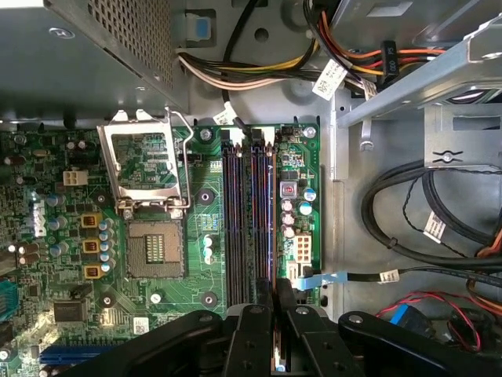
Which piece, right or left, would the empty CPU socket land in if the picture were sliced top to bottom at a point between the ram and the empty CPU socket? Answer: Left
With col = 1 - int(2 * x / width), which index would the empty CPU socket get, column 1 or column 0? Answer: Column 1
